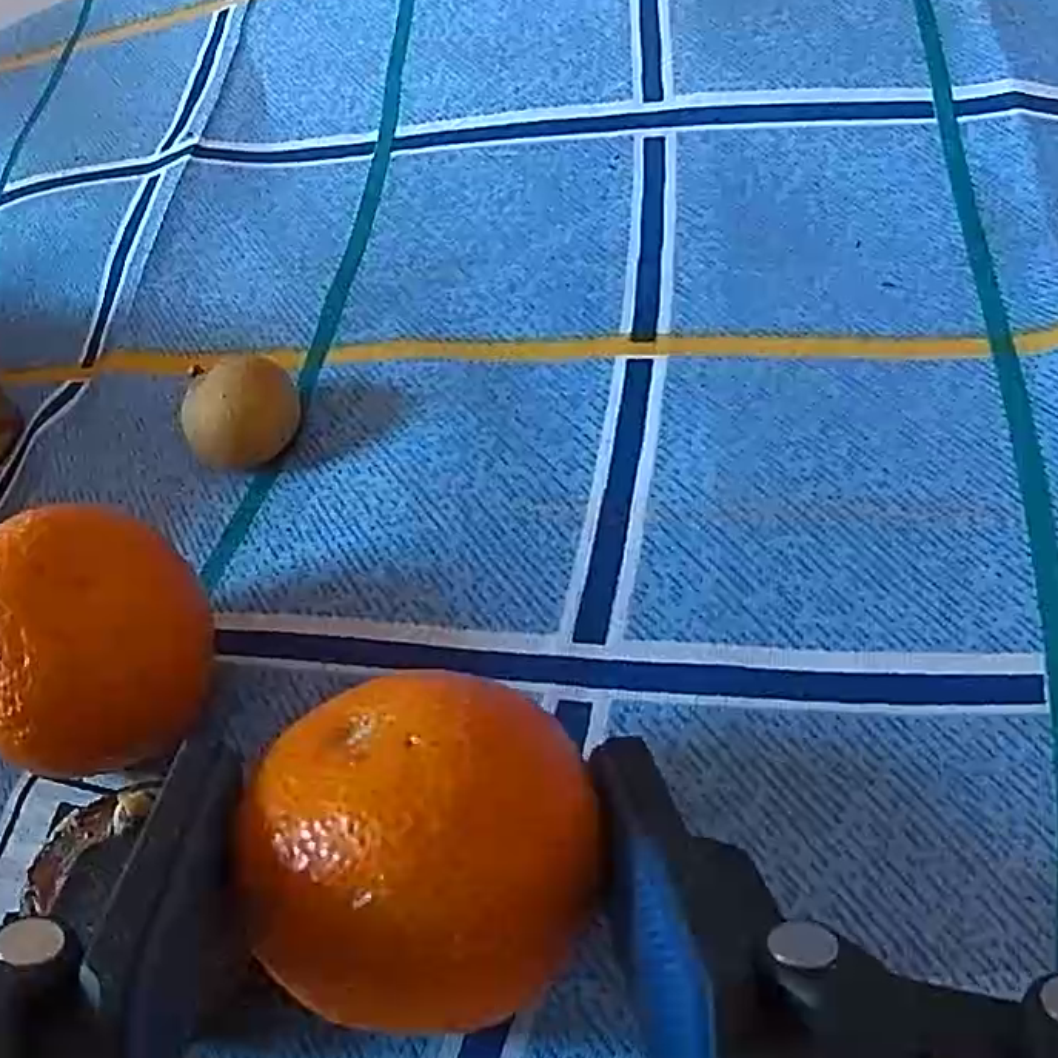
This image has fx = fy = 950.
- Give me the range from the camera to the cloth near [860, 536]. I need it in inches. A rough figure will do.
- Approx. 6 inches
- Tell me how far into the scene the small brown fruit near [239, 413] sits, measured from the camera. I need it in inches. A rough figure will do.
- Approx. 8 inches
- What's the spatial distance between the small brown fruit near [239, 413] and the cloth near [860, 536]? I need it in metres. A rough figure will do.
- Approx. 0.12 metres
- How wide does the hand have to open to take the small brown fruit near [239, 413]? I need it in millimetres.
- Approx. 27 millimetres
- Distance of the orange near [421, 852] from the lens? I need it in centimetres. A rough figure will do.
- Approx. 9 centimetres
